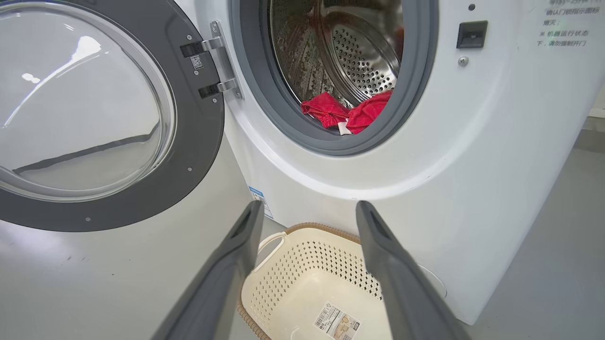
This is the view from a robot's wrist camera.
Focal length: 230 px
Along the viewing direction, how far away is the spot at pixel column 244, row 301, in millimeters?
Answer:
416 mm
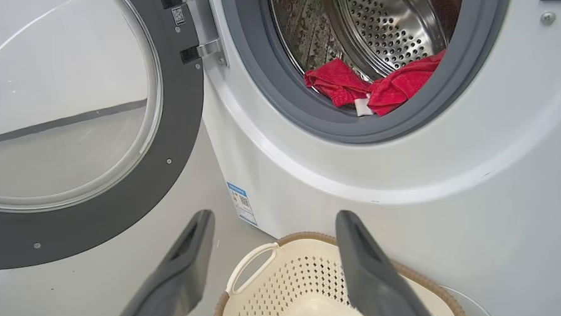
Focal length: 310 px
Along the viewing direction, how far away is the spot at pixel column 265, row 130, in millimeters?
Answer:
525 mm
